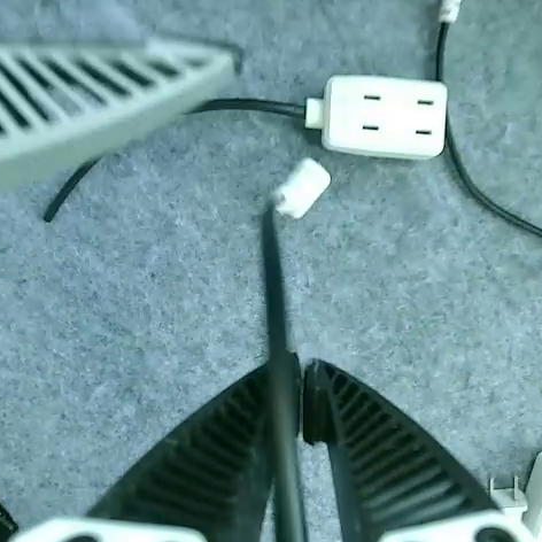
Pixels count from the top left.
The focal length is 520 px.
Q: Is the small plug narrow enough relative to a 3 centimeters gripper opening? (yes/no)
A: yes
Q: Would the white outlet block at (x=384, y=116) need to be nudged right or left to be horizontally centred in the image?
A: left
